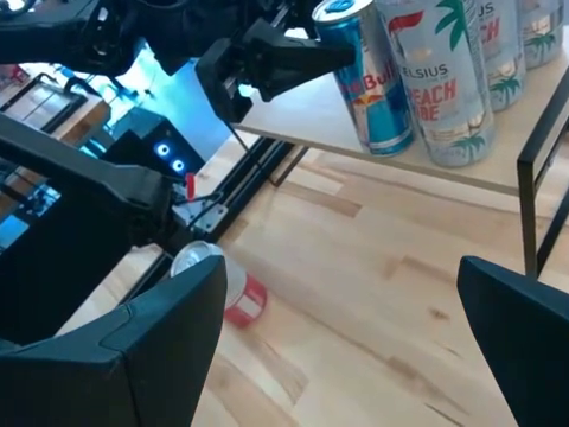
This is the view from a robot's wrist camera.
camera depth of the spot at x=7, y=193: 140.7cm
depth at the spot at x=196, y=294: 8.5cm
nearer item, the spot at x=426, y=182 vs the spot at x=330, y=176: The spot at x=426, y=182
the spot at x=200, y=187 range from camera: 76.3cm
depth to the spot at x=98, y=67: 37.6cm
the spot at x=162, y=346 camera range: 7.2cm
